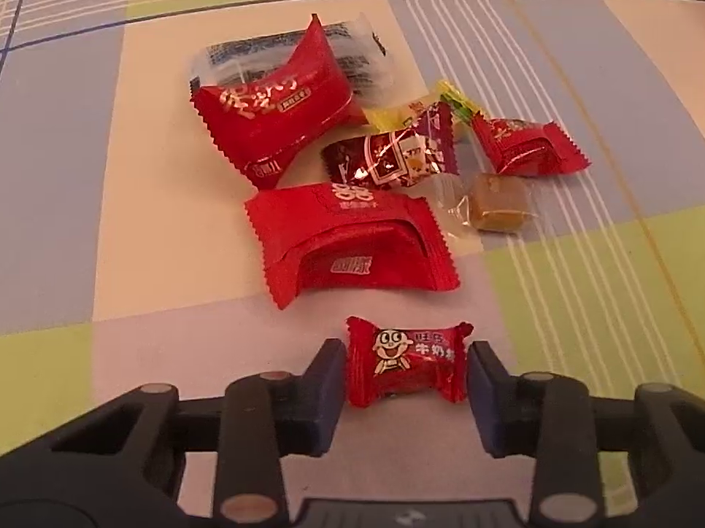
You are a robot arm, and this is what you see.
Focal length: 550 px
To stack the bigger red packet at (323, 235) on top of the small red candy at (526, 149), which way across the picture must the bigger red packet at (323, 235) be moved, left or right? right
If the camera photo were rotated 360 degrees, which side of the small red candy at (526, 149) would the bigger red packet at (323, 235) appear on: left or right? left
